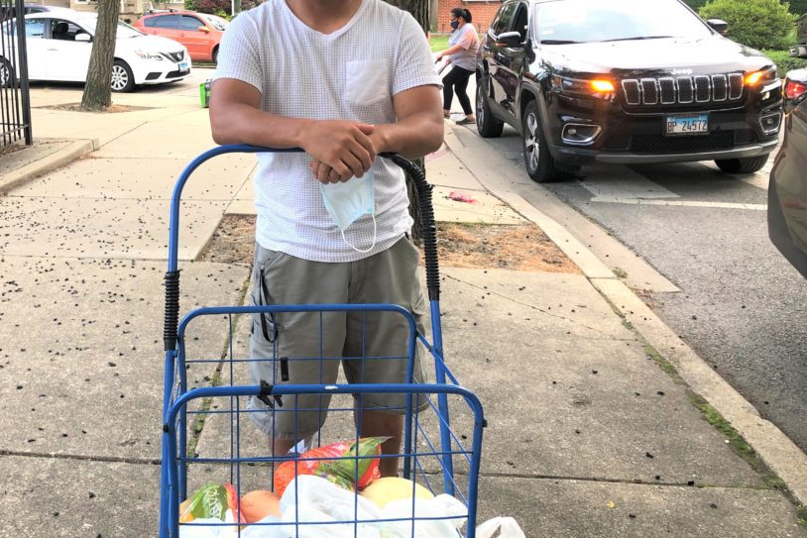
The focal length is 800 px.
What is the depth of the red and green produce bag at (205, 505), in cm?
160.4
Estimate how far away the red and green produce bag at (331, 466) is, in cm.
172.9
